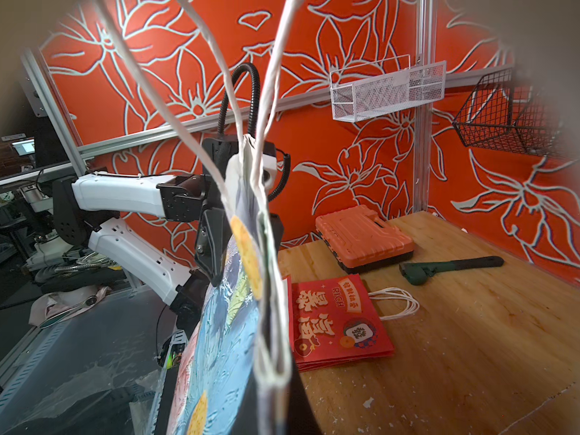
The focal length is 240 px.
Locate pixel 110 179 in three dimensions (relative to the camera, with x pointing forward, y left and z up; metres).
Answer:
(0.415, 0.324, 0.064)

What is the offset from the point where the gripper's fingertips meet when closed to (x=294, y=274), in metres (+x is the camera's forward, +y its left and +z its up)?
(0.606, -0.016, -0.103)

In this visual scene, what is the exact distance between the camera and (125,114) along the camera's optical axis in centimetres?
62.2

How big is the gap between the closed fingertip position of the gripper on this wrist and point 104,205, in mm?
475

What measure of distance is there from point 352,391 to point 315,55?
0.747 meters

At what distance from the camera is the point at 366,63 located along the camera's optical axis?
73.0 cm

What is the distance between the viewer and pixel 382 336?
0.470m

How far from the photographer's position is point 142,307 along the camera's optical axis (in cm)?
68.0

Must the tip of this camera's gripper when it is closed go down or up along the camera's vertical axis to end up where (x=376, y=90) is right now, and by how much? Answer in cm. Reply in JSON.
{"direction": "up", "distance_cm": 34.7}

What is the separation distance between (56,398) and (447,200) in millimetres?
1125

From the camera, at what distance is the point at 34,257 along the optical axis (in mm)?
1023

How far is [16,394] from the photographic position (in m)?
0.489

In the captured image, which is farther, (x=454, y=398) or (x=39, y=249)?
(x=39, y=249)

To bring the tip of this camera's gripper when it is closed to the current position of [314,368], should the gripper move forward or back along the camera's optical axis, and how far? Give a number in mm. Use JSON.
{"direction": "forward", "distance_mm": 356}

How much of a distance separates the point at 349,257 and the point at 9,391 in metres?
0.821

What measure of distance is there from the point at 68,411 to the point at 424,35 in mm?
1200

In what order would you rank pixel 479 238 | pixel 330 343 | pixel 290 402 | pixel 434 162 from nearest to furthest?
pixel 290 402 < pixel 330 343 < pixel 479 238 < pixel 434 162

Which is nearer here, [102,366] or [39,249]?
[102,366]

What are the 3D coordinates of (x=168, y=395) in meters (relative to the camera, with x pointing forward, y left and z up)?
(0.446, 0.228, -0.310)

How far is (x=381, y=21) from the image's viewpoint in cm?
69.9

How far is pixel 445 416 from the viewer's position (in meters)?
0.369

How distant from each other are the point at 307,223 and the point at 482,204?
50.3 centimetres

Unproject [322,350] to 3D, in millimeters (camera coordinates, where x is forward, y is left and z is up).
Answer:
(466, -59, -232)

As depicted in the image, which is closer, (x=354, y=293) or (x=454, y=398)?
(x=454, y=398)

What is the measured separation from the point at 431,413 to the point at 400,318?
0.162m

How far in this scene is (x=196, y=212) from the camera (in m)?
0.396

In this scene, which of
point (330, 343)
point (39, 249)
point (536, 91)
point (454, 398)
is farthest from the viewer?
point (39, 249)
